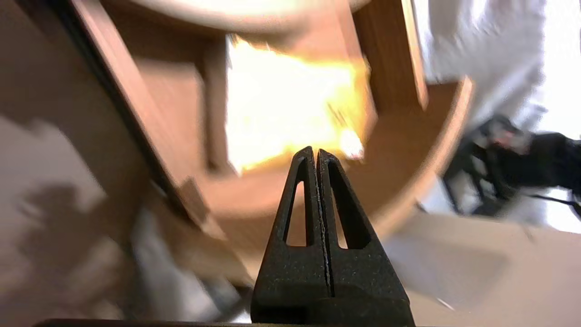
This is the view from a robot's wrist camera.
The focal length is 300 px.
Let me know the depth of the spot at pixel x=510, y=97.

51.7 cm

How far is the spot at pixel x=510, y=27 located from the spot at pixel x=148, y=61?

57.6 cm

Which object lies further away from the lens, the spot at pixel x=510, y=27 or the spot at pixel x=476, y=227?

the spot at pixel x=510, y=27

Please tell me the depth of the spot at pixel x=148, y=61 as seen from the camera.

21.9 cm

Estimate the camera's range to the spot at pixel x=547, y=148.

40.7 cm

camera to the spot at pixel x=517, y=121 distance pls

51.2 cm

